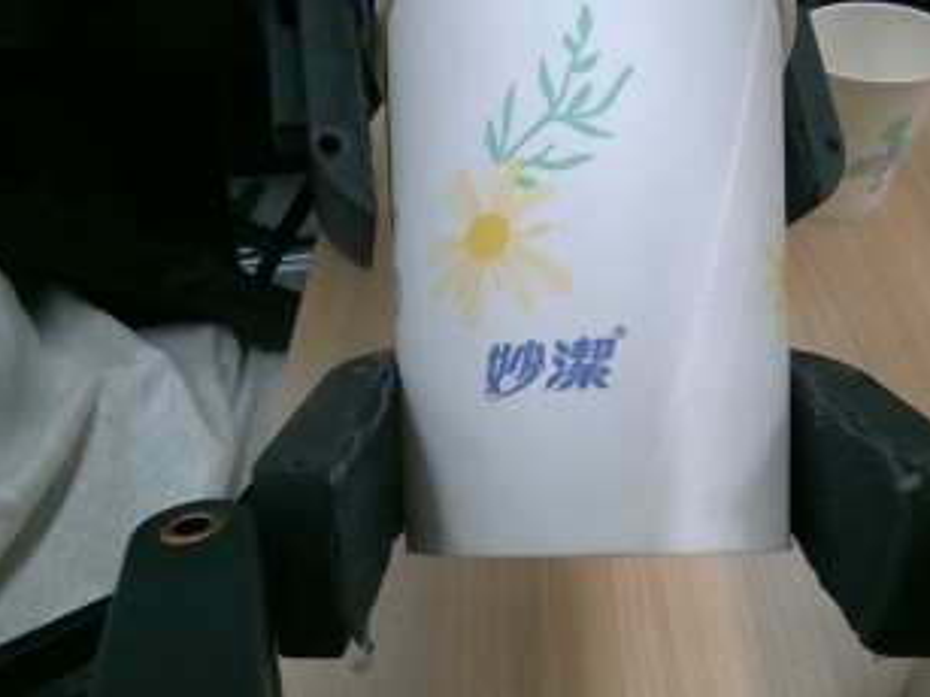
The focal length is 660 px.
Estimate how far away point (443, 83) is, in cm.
8.3
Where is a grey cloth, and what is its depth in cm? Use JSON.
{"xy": [80, 422], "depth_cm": 24.0}
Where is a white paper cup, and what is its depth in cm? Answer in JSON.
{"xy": [586, 113], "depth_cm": 7.8}
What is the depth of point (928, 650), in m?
0.072
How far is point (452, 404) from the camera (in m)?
0.083
